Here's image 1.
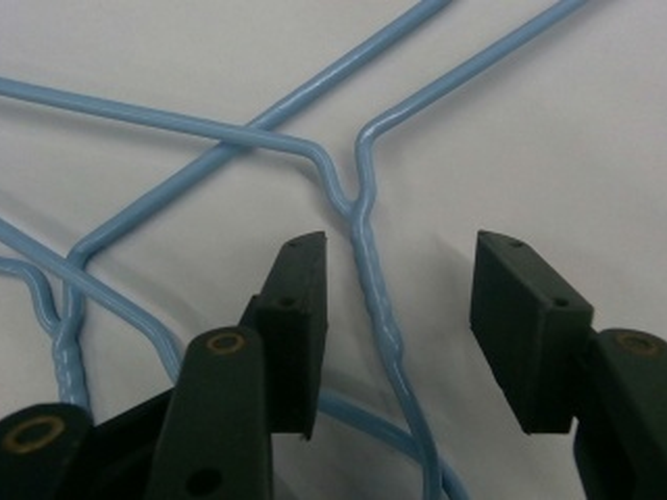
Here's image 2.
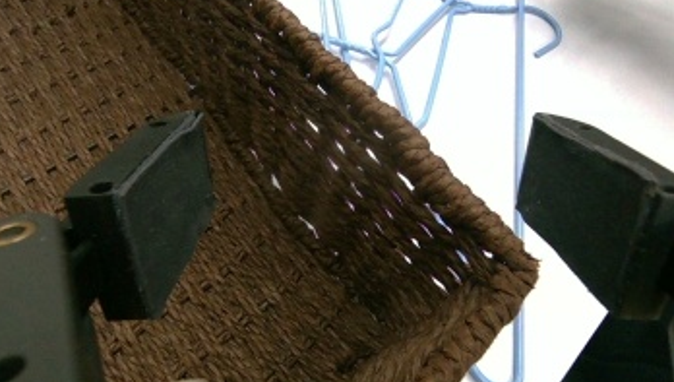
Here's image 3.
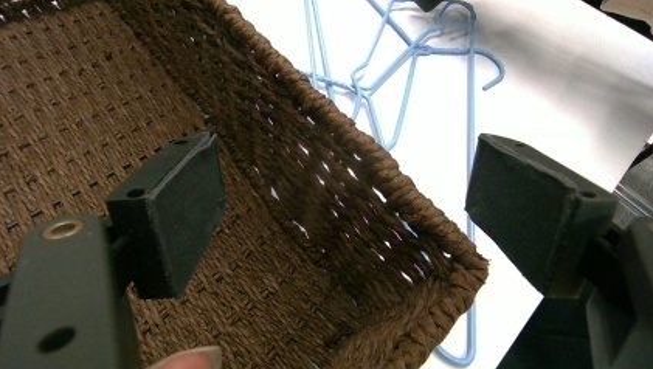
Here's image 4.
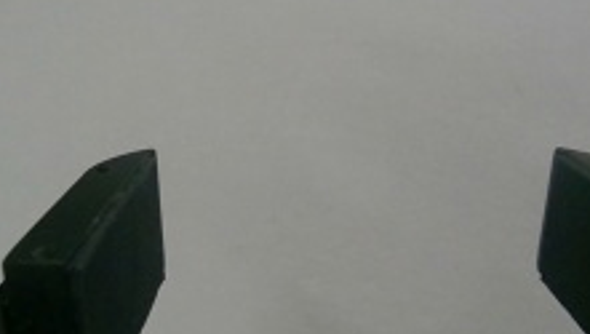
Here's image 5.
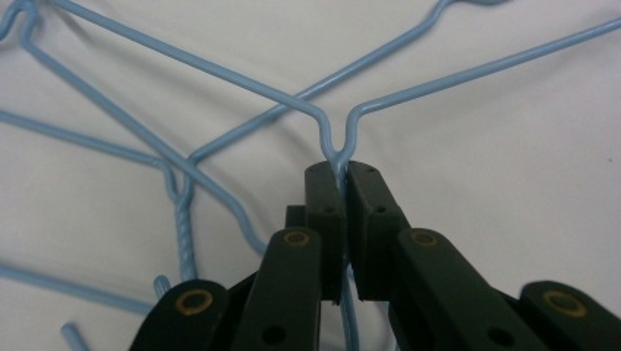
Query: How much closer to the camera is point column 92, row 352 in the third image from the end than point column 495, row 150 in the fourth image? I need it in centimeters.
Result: 15.6
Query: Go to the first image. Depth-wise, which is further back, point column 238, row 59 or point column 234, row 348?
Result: point column 238, row 59
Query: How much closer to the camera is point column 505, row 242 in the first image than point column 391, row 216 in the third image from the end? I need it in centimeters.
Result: 4.0
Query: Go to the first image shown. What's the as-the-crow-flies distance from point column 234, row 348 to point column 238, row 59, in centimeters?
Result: 9.2
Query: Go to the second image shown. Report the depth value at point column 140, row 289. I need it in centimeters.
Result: 7.6
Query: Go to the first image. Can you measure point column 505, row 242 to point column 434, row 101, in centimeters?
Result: 5.3
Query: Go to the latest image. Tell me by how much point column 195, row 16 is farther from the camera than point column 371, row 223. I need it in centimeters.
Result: 7.9
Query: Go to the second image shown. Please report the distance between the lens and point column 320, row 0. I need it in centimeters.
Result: 32.6
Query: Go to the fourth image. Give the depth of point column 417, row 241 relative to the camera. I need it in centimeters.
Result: 18.8
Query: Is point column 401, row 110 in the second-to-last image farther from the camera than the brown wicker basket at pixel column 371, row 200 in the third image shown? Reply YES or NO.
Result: YES.
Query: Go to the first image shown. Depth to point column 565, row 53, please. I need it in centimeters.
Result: 12.2
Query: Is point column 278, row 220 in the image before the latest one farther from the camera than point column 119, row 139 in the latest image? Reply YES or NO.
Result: YES.
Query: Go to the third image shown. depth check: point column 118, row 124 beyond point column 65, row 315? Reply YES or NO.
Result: YES.
